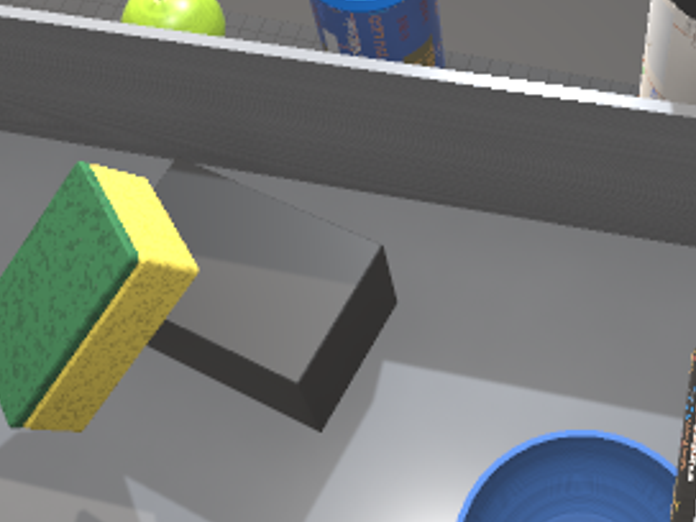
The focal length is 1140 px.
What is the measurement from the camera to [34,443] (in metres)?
0.601

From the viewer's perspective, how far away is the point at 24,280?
53.2 cm

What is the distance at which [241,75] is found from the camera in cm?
57.2

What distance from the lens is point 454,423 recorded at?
57.2 centimetres

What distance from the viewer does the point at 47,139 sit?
693 mm

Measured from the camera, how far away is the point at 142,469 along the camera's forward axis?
58.6cm

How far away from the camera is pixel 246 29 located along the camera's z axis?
2.348 feet
